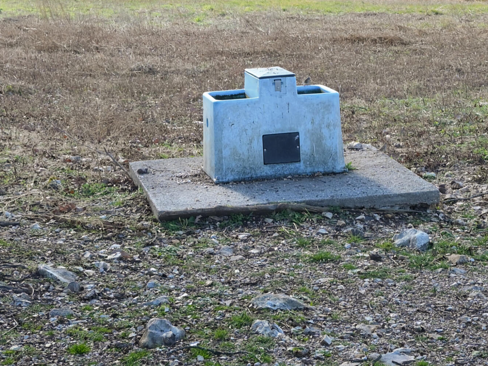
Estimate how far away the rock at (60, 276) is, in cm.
496.5
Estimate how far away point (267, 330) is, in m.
4.24
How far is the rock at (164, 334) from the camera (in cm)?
417.6
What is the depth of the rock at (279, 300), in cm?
456.8
